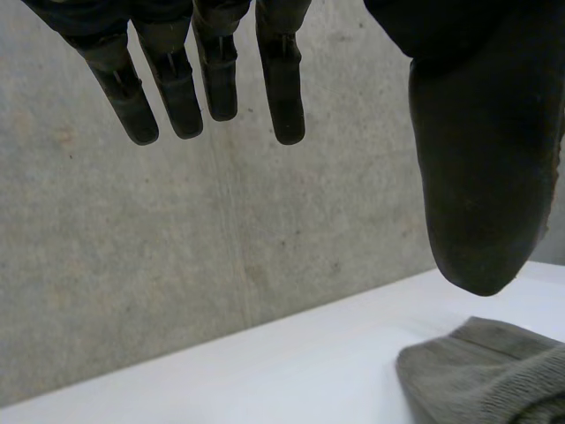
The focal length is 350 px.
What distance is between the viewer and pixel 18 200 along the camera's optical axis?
1.773 feet

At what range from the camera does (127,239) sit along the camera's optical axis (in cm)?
60.2

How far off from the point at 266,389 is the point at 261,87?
0.541 m

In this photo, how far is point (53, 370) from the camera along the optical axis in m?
0.566

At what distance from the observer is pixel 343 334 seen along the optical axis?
0.623 meters

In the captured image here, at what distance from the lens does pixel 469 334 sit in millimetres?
503

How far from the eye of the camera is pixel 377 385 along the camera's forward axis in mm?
484

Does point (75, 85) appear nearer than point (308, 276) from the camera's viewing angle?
Yes

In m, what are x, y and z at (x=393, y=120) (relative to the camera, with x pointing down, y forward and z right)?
(-0.221, 0.811, 0.258)

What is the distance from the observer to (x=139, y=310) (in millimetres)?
612

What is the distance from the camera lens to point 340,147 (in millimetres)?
758

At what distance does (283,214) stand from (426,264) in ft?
1.340

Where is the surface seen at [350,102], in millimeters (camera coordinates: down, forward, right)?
(-250, 764, 147)

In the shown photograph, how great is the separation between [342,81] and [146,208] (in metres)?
0.486

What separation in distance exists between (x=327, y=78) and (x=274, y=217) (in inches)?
12.64

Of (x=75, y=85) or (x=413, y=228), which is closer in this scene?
(x=75, y=85)

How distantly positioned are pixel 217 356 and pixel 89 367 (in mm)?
216

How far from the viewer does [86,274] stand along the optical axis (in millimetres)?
581

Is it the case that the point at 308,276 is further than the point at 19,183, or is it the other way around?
the point at 308,276

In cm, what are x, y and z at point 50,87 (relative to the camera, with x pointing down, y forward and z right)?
(-20.6, 55.1, -37.3)

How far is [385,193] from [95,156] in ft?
1.968
